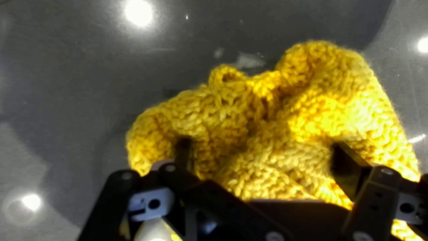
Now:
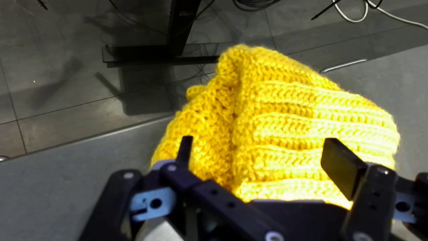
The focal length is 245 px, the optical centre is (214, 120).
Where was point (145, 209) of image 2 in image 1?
on the gripper
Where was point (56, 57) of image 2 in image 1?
out of view
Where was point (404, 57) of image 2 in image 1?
out of view
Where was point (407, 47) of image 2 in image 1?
out of view
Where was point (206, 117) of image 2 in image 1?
moved
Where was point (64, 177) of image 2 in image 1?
[92, 18]
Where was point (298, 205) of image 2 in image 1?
on the gripper
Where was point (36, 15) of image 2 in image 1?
out of view
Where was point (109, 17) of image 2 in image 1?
out of view
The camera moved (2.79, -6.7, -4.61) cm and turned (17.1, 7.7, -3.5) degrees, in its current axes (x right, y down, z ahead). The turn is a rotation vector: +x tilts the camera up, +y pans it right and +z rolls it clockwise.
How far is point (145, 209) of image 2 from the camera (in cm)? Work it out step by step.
Same point in image 1: it moves with the camera, so can't triangulate
Depth by eye ~ 11.1 cm
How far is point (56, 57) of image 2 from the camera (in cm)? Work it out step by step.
Same point in image 1: out of view, so can't triangulate
Depth by eye ~ 100.6 cm
